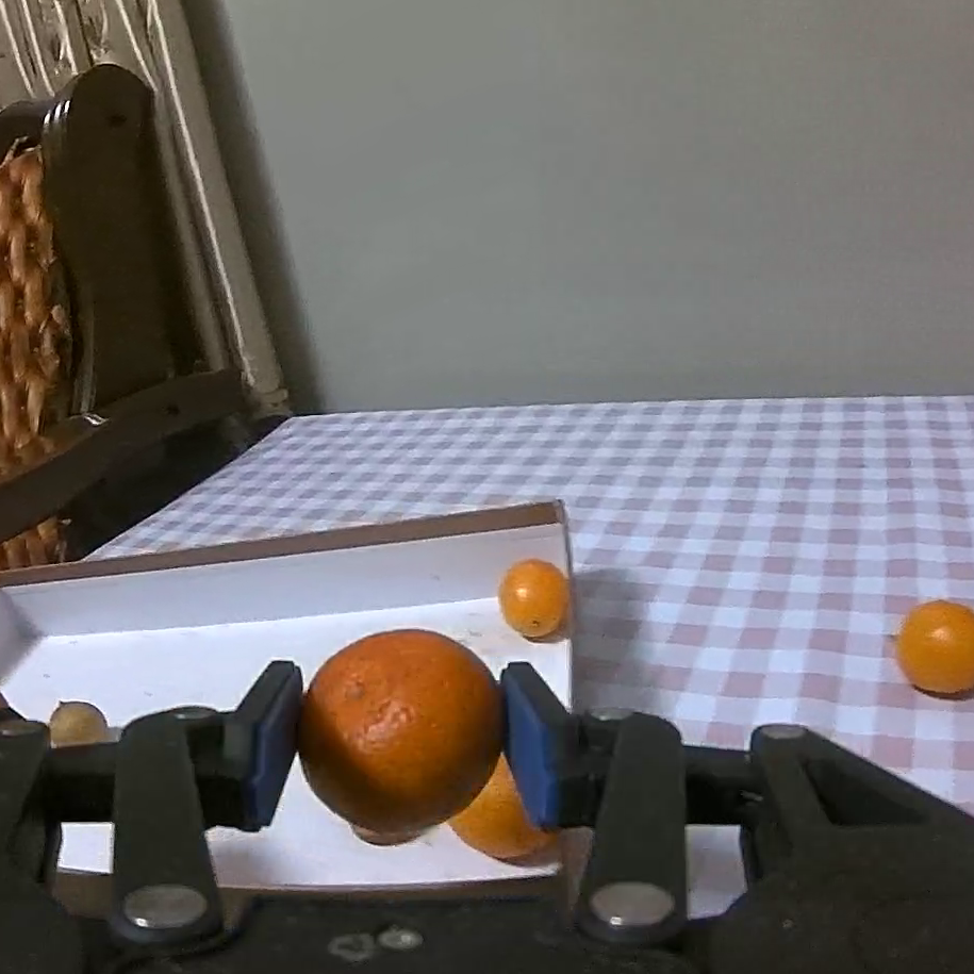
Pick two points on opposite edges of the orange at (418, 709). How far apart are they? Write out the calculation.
Real size ≈ 3.6 cm
Edge pixels: (330, 809), (471, 651)
Apparent size = √((471 - 330)² + (809 - 651)²) = 212 px
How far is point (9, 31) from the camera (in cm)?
72.5
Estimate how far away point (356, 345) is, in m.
0.77
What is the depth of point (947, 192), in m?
0.42
